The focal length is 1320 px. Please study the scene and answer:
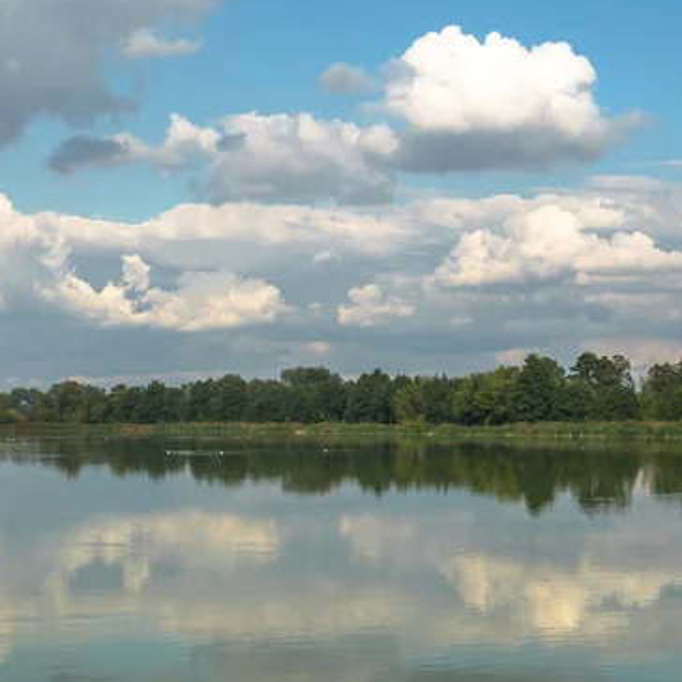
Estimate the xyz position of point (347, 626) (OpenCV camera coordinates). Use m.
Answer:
(0.12, 5.52, 25.72)

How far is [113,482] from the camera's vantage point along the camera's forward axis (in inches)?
2853

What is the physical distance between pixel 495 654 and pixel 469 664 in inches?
37.0

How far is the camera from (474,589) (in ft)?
101

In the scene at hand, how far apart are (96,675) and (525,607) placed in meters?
10.2

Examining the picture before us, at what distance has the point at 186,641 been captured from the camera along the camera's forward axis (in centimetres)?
2418

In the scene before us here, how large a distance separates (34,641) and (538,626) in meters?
9.50

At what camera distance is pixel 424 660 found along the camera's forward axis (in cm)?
2239

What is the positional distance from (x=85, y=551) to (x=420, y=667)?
18316 millimetres

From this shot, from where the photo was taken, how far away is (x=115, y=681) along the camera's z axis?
20868mm

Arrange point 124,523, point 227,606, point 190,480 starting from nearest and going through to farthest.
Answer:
point 227,606, point 124,523, point 190,480

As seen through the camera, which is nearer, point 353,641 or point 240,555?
point 353,641

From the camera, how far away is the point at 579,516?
1940 inches

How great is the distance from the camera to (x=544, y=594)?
29.8 m

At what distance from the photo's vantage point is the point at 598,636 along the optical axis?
81.8 feet

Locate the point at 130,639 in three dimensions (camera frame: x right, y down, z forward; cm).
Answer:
(-386, 548, 2427)

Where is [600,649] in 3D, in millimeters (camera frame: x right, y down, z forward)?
(4568, 5431, 23582)

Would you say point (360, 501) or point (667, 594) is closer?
point (667, 594)

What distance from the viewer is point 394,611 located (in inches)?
1078

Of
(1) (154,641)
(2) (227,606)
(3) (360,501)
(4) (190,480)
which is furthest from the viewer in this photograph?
(4) (190,480)

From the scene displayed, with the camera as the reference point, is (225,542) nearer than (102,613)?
No

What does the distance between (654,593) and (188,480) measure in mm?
45636

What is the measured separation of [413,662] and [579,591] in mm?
9229
